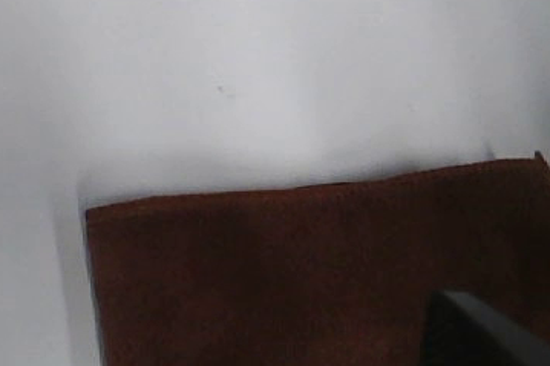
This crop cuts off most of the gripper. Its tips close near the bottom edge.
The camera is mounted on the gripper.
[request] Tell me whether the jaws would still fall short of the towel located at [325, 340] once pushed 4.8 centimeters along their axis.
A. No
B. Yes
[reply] B. Yes
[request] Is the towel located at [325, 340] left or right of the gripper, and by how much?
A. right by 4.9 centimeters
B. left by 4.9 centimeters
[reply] A. right by 4.9 centimeters
